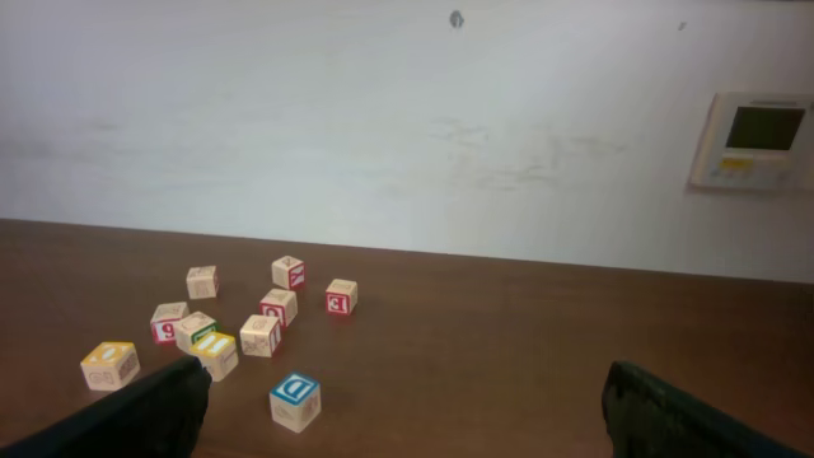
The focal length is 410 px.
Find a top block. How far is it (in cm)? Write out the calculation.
Pixel: (286, 267)
Endpoints: (272, 272), (304, 272)
Size in the image = 304 - 272 = 32 px
Real size: about 4.1 cm
Depth = focal length * real size / size in the image = 410 * 4.1 / 32 = 52.5 cm
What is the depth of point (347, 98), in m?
0.58
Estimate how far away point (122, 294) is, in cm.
51.6
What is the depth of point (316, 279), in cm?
57.2
